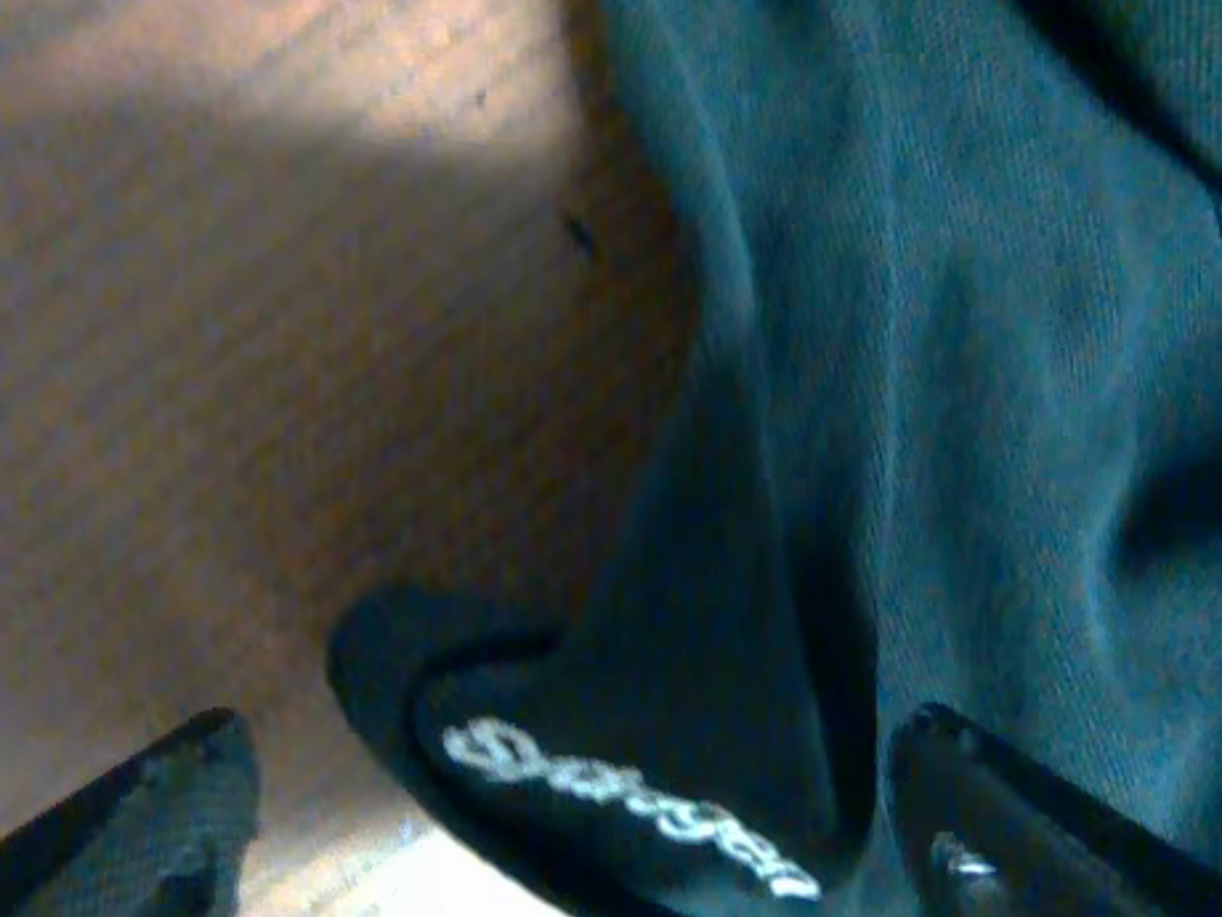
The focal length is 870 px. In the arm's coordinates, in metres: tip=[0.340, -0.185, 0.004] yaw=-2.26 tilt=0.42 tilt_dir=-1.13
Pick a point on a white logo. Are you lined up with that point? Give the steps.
White logo: at (492, 748)
Spot straight below the gripper: (569, 752)
Gap right in the picture ≈ -0.009 m
Gap up in the picture ≈ 0.005 m
Picture right, in the arm's axes = (cos(yaw), sin(yaw)) = (cos(-2.26), sin(-2.26)) = (-0.636, -0.772)
Picture up, in the arm's axes = (-sin(yaw), cos(yaw)) = (0.772, -0.636)
Move = gap right × picture right + gap up × picture up = -0.009 × (-0.636, -0.772) + 0.005 × (0.772, -0.636) = (0.010, 0.004) m
Goal = tip + move = (0.340, -0.185) + (0.010, 0.004) = (0.350, -0.181) m
Length of the move = √(0.010² + 0.004²) = 0.011 m
Lined up (within 0.02 m)? 0.011 < 0.02, so yes
